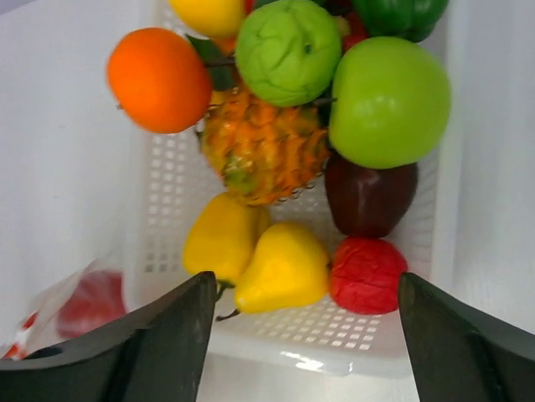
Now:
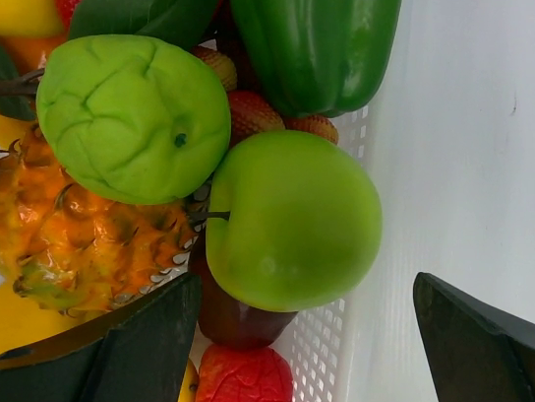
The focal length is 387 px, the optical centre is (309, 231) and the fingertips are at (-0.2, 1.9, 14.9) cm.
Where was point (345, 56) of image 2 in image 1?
out of view
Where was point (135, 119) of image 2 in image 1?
[282, 35]
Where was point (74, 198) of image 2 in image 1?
[252, 114]
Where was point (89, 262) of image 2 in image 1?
[260, 155]
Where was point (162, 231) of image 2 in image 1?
[304, 137]
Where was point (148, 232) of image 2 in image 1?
[296, 139]
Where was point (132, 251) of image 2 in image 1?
[286, 154]
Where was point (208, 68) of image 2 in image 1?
[324, 9]
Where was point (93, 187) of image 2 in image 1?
[262, 90]
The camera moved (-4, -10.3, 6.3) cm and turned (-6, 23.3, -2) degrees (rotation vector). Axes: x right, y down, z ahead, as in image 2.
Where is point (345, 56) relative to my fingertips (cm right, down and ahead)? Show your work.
Match in image 1: out of view, so can't triangulate
Estimated depth ~ 16.3 cm
Right of the camera = (x - centre x) * depth / focal length = (345 - 309) * 16.3 / 387 = 1.5 cm
Down from the camera = (y - centre y) * depth / focal length = (56 - 231) * 16.3 / 387 = -7.4 cm
Offset = (right, down, depth) - fingertips = (1.5, -7.4, 16.3) - (-0.2, 1.9, 14.9) = (1.7, -9.3, 1.4) cm
Between the fingers? no
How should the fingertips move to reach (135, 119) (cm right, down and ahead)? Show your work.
Match in image 1: (282, 35)
Lens distortion: small
Without the rotation = (282, 35) rotated by (6, -23.3, 2) degrees = (111, -52)
Shift in y = -52 - 119 = -171 px
Pixels from centre = -52 - 231 = -283 px
Depth = (focal length * move down - pixels from centre * move ahead) / shift = (387 * (-10.3) - (-283) * 6.3) / (-171) = (-3986.1 - (-1782.9)) / (-171) = -2203.2 / (-171) = 12.9 cm
Right of the camera = (x - centre x) * depth / focal length = (135 - 309) * 12.9 / 387 = -5.8 cm
Down from the camera = (y - centre y) * depth / focal length = (119 - 231) * 12.9 / 387 = -3.7 cm
Offset = (right, down, depth) - fingertips = (-5.8, -3.7, 12.9) - (-0.2, 1.9, 14.9) = (-5.6, -5.6, -2.0) cm
Between the fingers? no
